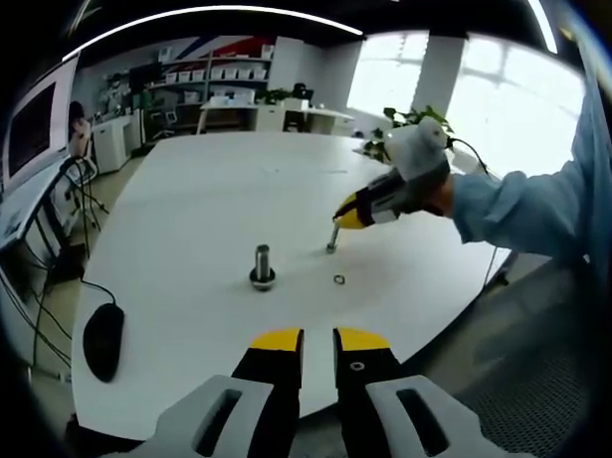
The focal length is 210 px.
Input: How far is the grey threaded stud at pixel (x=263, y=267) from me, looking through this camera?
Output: 26.8 centimeters from the camera.
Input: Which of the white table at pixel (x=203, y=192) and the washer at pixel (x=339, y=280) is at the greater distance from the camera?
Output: The white table lies farther out.
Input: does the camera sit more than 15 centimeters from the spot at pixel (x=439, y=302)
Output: yep
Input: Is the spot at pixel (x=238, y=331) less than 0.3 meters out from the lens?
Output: yep
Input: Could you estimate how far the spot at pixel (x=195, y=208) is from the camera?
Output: I'd say 41.8 centimeters.
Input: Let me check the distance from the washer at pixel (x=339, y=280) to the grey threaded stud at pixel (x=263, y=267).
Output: Around 12.6 centimeters.
